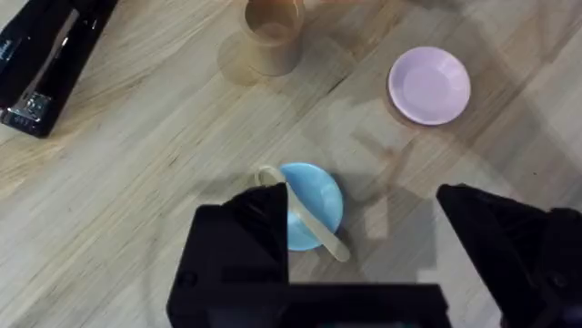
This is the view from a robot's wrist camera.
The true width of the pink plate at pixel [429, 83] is 7.9 centimetres.
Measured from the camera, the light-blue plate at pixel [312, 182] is 30.6 centimetres away.
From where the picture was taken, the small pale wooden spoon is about 29.6 centimetres away.
